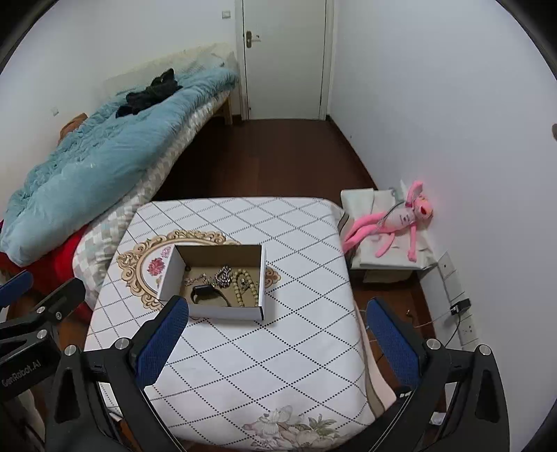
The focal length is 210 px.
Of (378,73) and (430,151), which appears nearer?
(430,151)

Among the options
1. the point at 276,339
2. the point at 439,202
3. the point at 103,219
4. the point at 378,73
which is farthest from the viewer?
the point at 378,73

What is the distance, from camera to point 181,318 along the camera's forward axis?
0.319 ft

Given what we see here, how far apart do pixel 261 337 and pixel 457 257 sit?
2.316 ft

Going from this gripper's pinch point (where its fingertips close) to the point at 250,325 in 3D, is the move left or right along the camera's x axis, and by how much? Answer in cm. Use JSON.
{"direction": "left", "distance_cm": 4.9}

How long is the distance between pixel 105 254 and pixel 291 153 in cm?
149.7

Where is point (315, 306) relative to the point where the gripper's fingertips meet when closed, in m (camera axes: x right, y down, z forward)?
(0.073, 0.095, 0.256)

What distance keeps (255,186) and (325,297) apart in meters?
1.075

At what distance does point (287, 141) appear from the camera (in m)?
1.786

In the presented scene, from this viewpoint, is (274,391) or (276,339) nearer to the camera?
(274,391)

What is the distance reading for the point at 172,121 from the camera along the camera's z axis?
31.84 inches

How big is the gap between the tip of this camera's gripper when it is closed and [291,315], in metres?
0.271

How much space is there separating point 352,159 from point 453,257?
3.970ft

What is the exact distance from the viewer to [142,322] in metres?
0.351

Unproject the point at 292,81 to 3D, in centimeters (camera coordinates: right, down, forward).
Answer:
(16.8, -161.7, 180.7)

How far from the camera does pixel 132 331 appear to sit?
1.098ft

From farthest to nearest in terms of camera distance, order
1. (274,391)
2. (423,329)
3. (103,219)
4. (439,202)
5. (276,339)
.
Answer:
1. (423,329)
2. (439,202)
3. (103,219)
4. (276,339)
5. (274,391)

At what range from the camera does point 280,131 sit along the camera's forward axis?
1930 millimetres

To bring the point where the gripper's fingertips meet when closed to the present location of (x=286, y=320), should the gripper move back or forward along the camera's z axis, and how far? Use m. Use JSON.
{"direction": "forward", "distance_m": 0.240}

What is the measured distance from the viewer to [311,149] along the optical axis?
5.544 ft

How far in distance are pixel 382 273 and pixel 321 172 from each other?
911 millimetres

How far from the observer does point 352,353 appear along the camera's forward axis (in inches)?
12.59

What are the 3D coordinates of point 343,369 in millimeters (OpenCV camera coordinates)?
(113, 228, 303)

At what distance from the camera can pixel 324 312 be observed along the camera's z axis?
14.80 inches

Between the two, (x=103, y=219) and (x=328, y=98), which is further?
(x=328, y=98)

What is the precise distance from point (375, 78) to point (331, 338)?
140.5cm

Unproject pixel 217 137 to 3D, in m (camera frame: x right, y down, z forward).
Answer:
(-0.570, -0.950, 1.864)
